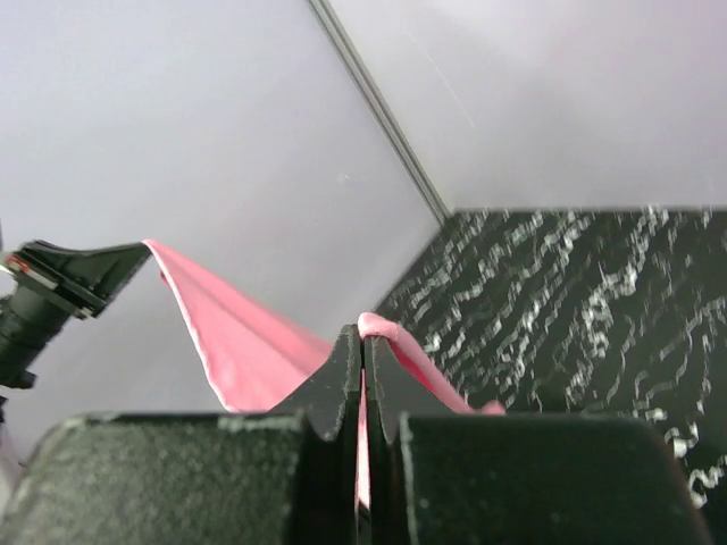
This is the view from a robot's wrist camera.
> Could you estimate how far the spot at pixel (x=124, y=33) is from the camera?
77.6cm.
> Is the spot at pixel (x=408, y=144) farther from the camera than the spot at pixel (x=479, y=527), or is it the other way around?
The spot at pixel (x=408, y=144).
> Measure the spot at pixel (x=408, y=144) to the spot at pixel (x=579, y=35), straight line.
50.6cm.
